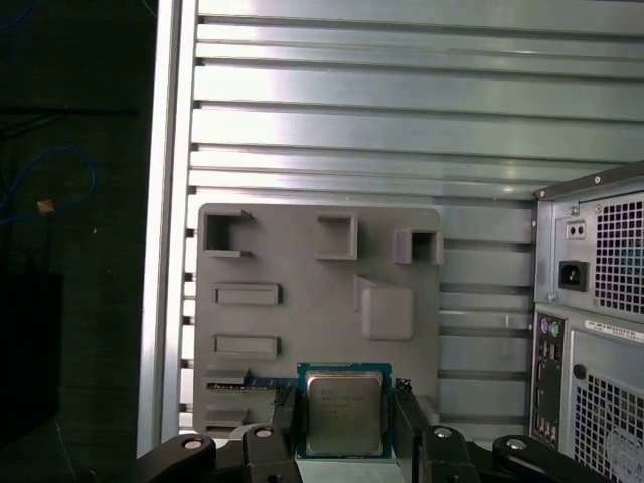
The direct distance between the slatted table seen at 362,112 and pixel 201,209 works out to 17 centimeters.
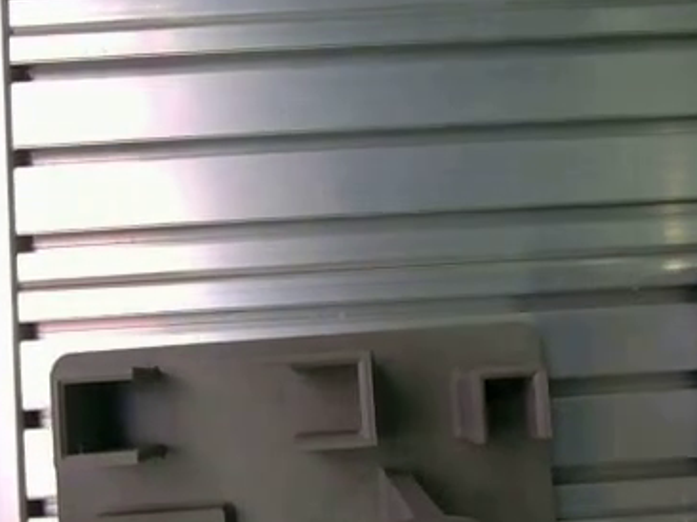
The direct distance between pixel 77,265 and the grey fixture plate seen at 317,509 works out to 16 centimeters.
